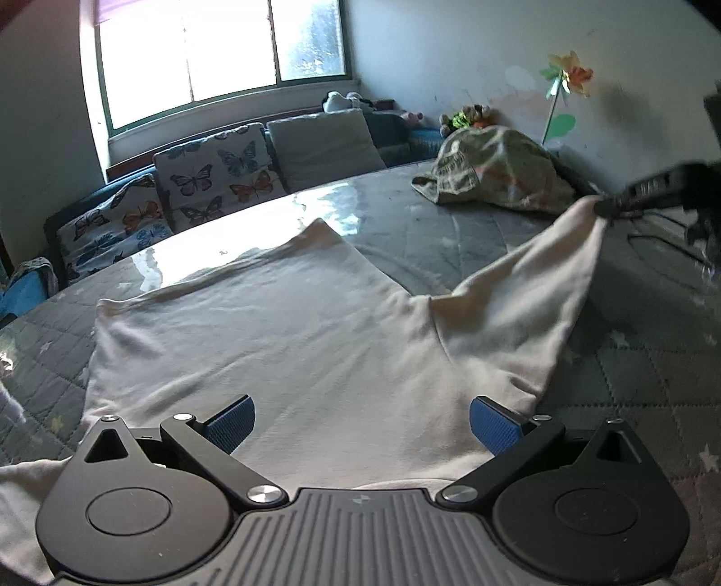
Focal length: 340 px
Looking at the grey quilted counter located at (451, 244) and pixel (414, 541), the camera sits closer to pixel (414, 541).
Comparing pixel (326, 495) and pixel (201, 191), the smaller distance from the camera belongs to pixel (326, 495).
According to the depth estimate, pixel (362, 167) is 177.6 centimetres from the camera.
